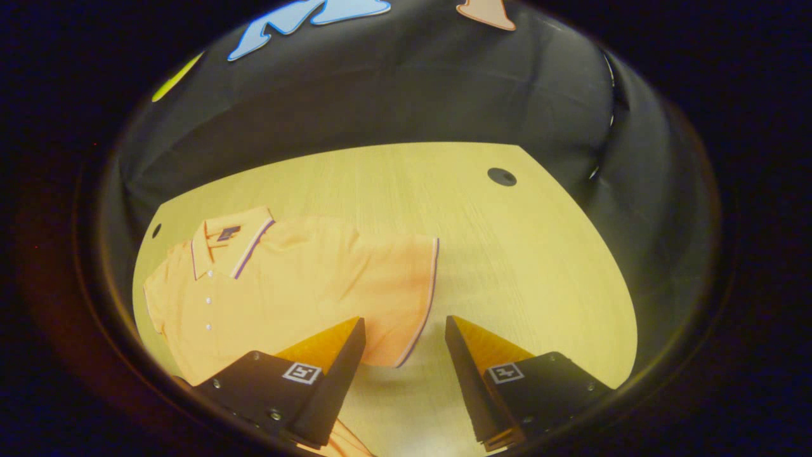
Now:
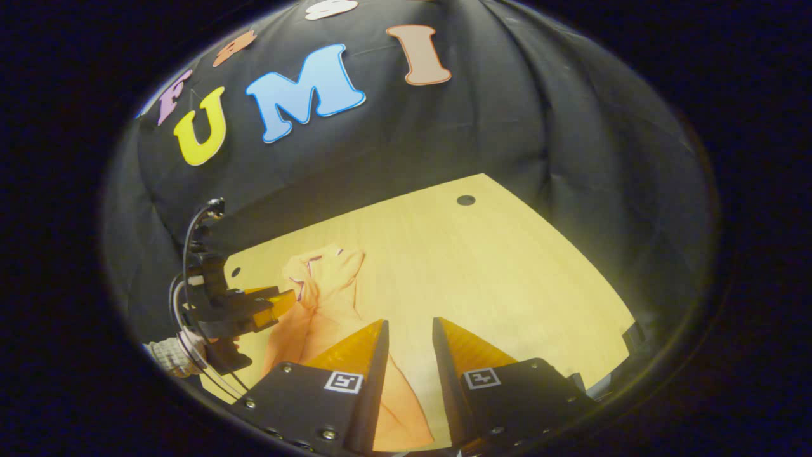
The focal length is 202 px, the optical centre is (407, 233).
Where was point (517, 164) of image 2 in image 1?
[564, 150]
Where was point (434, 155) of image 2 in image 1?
[463, 101]
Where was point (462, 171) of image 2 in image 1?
[495, 135]
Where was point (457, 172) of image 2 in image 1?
[487, 134]
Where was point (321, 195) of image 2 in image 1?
[273, 128]
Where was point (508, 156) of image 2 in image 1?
[558, 136]
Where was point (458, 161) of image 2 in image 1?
[492, 119]
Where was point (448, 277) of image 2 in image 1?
hidden
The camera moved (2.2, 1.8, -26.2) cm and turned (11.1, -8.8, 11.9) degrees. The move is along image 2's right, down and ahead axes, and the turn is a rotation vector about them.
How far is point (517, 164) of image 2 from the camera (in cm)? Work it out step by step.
Same point in image 1: (564, 150)
Lens distortion: too large to triangulate
Depth by eye ≈ 62.3 cm
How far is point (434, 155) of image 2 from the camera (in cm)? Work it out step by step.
Same point in image 1: (463, 101)
Lens distortion: too large to triangulate
Depth by eye ≈ 65.6 cm
